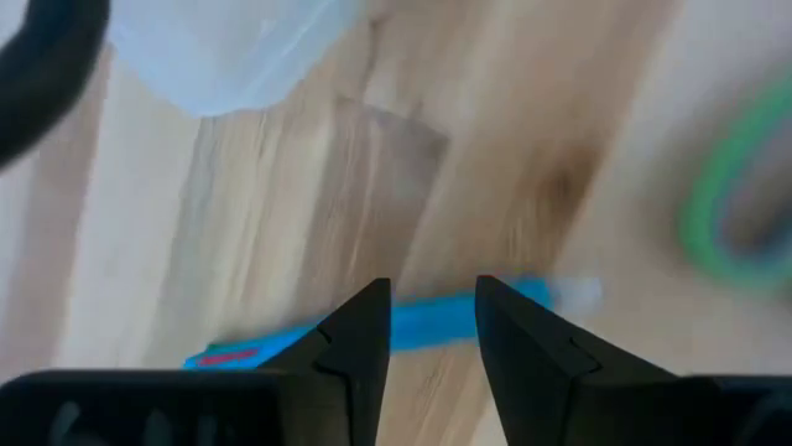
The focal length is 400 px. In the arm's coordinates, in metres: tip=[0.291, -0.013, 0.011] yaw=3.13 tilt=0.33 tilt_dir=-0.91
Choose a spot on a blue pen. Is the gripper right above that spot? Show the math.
Blue pen: pixel (433, 321)
Where the gripper would land: (445, 278)
Error right in the image ≈ -0.004 m
Error up in the image ≈ -0.015 m
Image right, in the arm's axes = (cos(yaw), sin(yaw)) = (cos(3.13), sin(3.13)) = (-1.000, 0.012)
Image up, in the arm's axes = (-sin(yaw), cos(yaw)) = (-0.012, -1.000)
Move = error right · image right + error up · image up = -0.004 · (-1.000, 0.012) + (-0.015) · (-0.012, -1.000) = (0.004, 0.015) m
Target = tip + move = (0.291, -0.013) + (0.004, 0.015) = (0.295, 0.002) m
Length of the move = √(0.004² + 0.015²) = 0.016 m
Lined up (within 0.02 m)? 0.016 < 0.02, so yes
